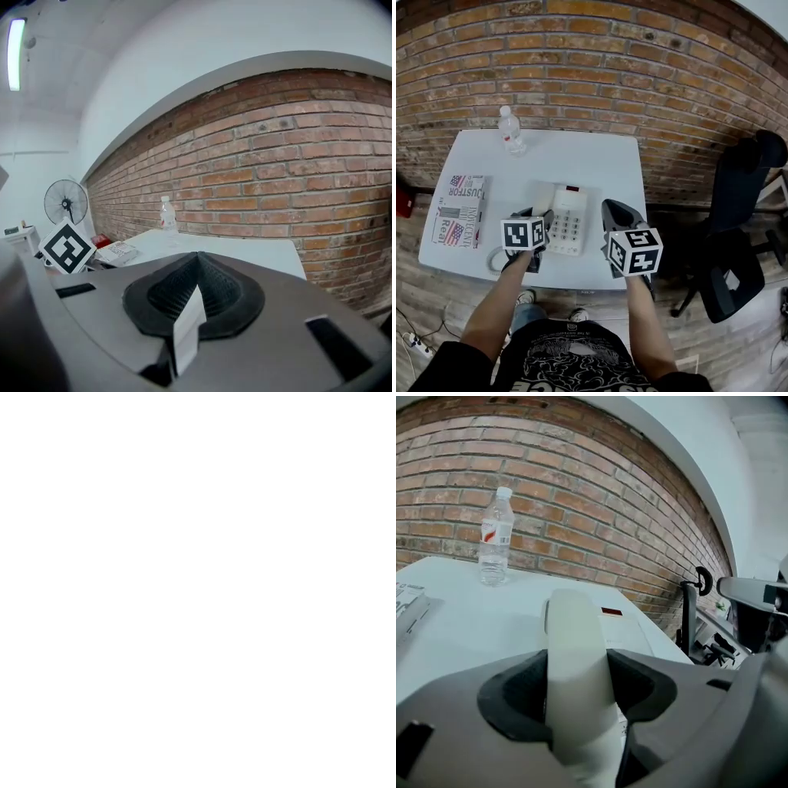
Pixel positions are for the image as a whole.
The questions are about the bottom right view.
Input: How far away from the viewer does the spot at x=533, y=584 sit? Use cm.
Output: 34.5 cm
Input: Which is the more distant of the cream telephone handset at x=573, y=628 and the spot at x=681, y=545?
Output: the spot at x=681, y=545
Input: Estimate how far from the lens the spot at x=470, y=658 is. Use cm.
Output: 10.0 cm
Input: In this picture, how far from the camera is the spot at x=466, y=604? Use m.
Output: 0.164 m
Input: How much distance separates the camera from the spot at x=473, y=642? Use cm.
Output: 11.8 cm
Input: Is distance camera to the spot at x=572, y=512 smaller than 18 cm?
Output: no
